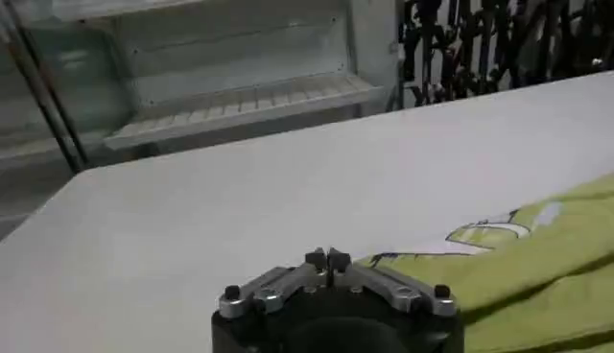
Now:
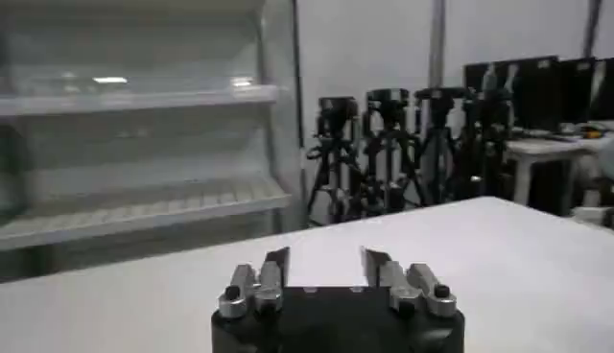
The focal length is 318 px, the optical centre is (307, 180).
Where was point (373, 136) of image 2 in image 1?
[470, 18]
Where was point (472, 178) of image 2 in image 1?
[593, 62]
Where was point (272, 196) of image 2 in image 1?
[359, 89]
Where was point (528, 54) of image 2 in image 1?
out of view
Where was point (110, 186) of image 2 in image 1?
[199, 90]
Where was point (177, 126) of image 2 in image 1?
[256, 22]
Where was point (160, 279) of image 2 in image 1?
[298, 146]
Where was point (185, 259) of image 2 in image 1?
[313, 132]
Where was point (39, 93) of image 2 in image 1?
out of view
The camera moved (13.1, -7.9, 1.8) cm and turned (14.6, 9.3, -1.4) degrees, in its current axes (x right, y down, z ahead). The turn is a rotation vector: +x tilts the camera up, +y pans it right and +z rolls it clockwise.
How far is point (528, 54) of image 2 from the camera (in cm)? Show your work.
In image 1: out of view, so can't triangulate
Estimated depth ≈ 206.0 cm
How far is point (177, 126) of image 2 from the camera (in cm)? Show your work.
In image 1: (256, 22)
Lens distortion: small
Corrected for the turn = (256, 22) rotated by (-14.6, -9.3, 1.4) degrees = (211, 108)
Parallax in x = 211 - 177 = 34 px
Pixels from centre = 211 - 307 = -96 px
Depth = (focal length * move right - pixels from centre * move ahead) / parallax = (318 * 13.1 - (-96) * 1.8) / 34 = (4165.8 - (-172.8)) / 34 = 4338.6 / 34 = 127.6 cm
